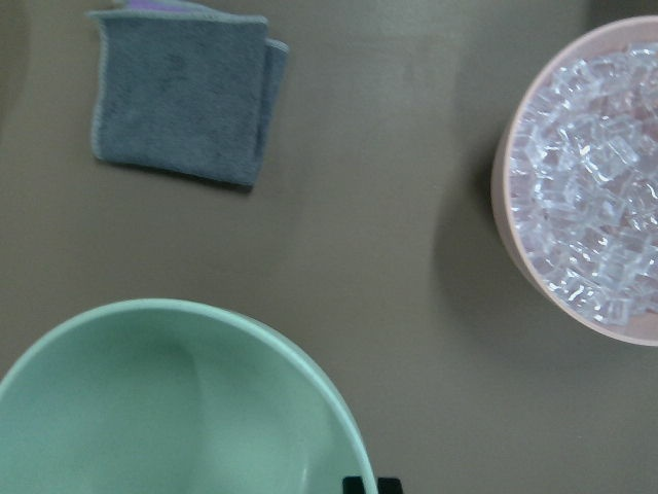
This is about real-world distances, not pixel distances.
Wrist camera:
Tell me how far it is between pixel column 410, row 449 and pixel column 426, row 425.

2.2 centimeters

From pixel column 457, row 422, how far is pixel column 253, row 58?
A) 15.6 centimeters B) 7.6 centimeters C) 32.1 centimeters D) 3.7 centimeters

C

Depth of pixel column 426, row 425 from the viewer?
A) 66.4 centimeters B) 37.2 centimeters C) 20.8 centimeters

B

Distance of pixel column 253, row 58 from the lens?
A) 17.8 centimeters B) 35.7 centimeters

B

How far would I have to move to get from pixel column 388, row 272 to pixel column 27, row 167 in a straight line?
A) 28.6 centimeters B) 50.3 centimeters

A

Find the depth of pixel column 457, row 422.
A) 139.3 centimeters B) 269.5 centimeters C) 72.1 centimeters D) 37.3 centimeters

D

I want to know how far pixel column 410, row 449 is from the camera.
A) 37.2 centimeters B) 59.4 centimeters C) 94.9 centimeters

A

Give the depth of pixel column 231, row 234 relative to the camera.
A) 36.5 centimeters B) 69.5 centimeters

A

